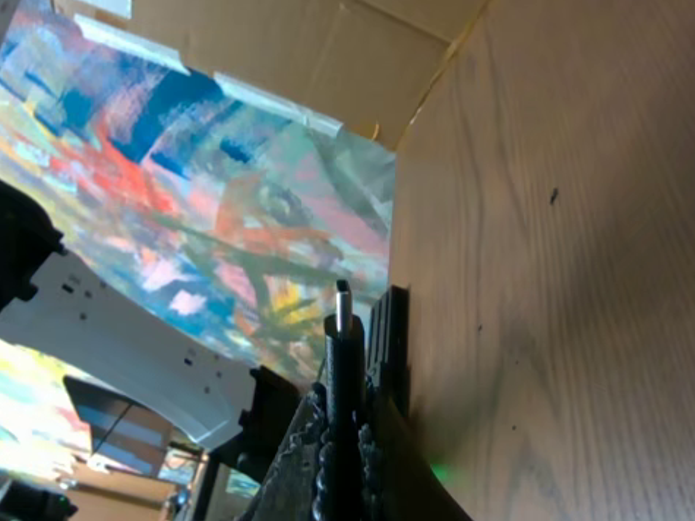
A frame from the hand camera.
more distant of the spot at 398,441 / the spot at 350,145 ... The spot at 350,145.
camera proximity the spot at 648,32 vs the spot at 406,286 ... The spot at 648,32.
nearer to lens (the spot at 283,221 / the spot at 452,445) ... The spot at 452,445.
